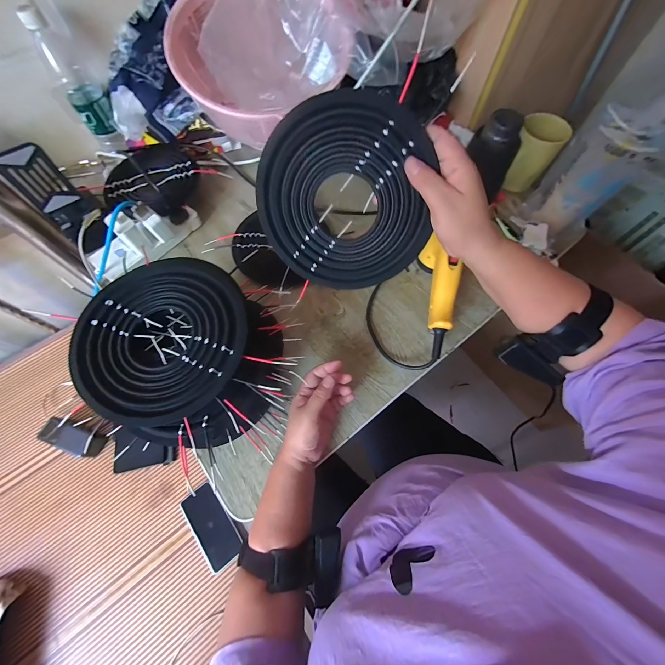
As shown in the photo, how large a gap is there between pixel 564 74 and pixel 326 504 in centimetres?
102.1

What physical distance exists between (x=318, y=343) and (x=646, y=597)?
0.38 m

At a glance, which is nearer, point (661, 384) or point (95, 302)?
point (661, 384)

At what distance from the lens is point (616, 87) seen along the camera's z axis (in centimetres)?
91.6

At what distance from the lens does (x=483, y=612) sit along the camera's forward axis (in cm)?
17.9

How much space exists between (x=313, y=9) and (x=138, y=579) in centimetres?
116.4

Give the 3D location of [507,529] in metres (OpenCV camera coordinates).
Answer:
(0.130, 0.146, 0.209)

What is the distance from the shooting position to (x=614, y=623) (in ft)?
0.47

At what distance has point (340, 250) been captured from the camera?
322 millimetres

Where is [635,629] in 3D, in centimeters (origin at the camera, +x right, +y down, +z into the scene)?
(14.9, 14.6, 13.9)

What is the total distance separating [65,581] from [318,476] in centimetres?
57.2

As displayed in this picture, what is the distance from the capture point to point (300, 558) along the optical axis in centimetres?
31.2

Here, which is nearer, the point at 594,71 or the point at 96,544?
the point at 594,71

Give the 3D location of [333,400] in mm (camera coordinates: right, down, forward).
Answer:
(2, 96, 399)

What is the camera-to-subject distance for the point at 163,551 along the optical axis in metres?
0.61

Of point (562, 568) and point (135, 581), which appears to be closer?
point (562, 568)

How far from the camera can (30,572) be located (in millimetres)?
587

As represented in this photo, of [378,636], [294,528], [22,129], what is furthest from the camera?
[22,129]

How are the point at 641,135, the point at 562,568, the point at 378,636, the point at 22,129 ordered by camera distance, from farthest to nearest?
the point at 22,129
the point at 641,135
the point at 378,636
the point at 562,568

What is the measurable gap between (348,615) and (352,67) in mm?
715

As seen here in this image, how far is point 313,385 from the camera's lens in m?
0.38

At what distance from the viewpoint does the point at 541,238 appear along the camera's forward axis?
0.50 meters

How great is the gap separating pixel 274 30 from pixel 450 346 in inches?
26.57
